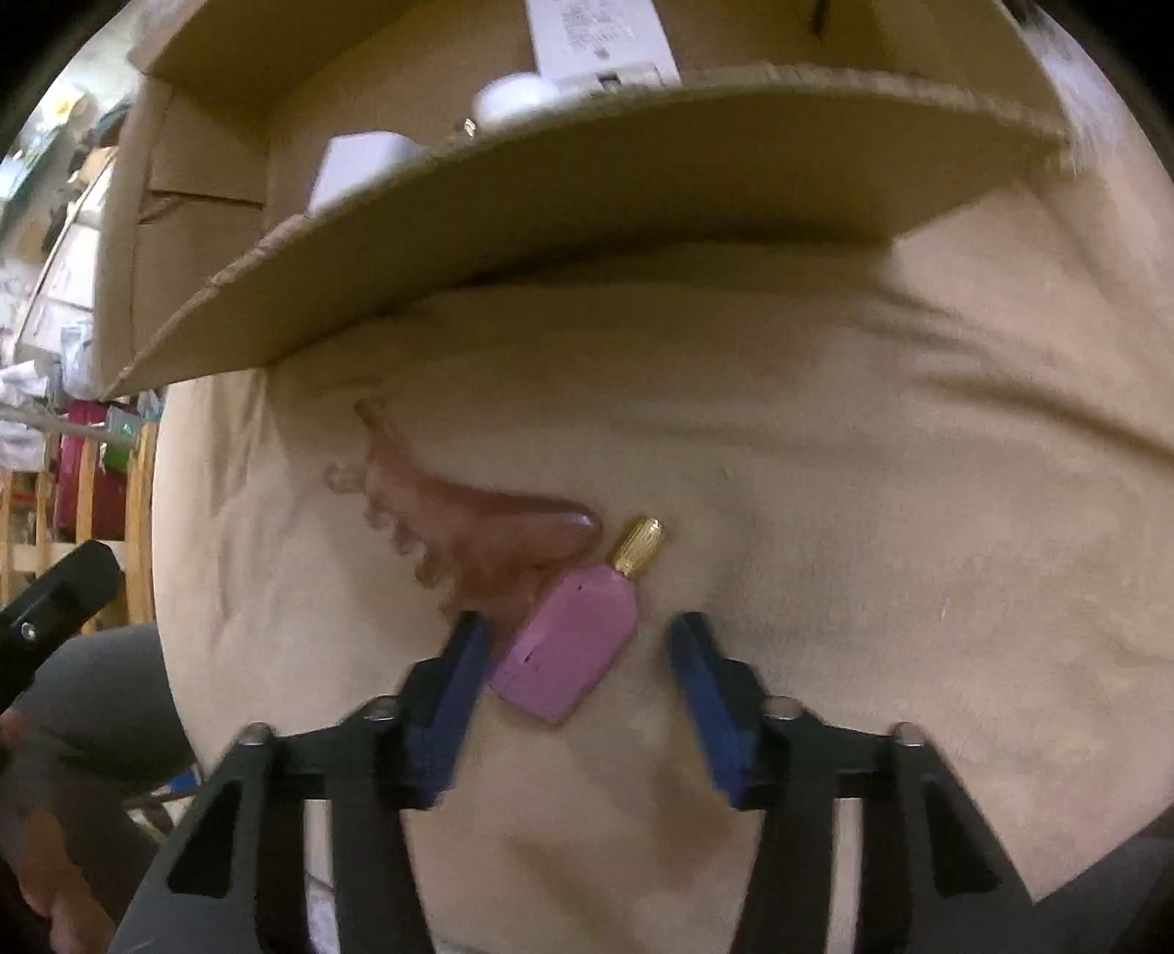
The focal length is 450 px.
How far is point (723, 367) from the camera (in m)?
0.115
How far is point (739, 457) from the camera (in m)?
0.113
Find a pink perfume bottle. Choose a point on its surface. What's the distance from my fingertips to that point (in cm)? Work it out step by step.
Where the fingertips would meet: at (588, 632), depth ≈ 12.9 cm
Pink perfume bottle: at (585, 621), depth ≈ 11.3 cm
Ahead = object depth − fingertip depth = 11.3 − 12.9 = -1.6 cm
Right of the fingertips ≈ -0.1 cm
Down from the fingertips ≈ -0.8 cm
Distance = √(ahead² + right² + down²) = √((-1.6)² + (-0.1)² + (-0.8)²) = 1.8 cm
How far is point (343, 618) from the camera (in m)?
0.148
